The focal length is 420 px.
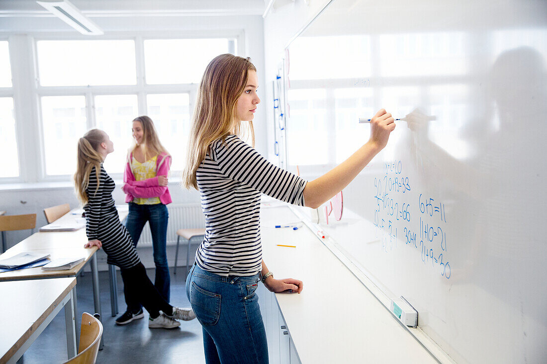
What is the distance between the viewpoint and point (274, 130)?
4020 mm

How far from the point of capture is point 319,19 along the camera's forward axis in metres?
2.07

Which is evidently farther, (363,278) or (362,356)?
(363,278)

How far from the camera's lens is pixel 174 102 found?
4965 millimetres

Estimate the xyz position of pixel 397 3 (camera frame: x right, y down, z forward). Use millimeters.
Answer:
(362, -522, 1229)

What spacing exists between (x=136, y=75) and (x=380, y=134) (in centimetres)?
432

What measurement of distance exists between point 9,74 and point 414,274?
5120mm

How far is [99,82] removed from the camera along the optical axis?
4.87 metres

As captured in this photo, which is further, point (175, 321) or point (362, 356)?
point (175, 321)

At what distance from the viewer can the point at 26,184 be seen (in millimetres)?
4773

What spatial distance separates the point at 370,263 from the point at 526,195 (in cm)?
88

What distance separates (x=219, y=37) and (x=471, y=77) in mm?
4440

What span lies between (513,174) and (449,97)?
0.92 ft

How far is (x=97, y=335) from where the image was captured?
142 centimetres

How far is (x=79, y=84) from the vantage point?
15.9ft

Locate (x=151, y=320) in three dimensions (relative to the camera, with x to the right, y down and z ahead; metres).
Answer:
(-0.92, 1.04, 3.18)

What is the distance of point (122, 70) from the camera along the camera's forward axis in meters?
4.89

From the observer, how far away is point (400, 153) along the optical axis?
127cm

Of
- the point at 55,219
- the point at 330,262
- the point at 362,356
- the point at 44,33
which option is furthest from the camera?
the point at 44,33

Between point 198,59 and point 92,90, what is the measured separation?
1261mm

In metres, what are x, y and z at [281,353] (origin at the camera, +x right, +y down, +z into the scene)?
(0.03, 0.65, 1.60)

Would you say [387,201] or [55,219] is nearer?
[387,201]

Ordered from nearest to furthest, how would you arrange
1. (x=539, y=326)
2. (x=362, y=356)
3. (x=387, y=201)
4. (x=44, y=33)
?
1. (x=539, y=326)
2. (x=362, y=356)
3. (x=387, y=201)
4. (x=44, y=33)
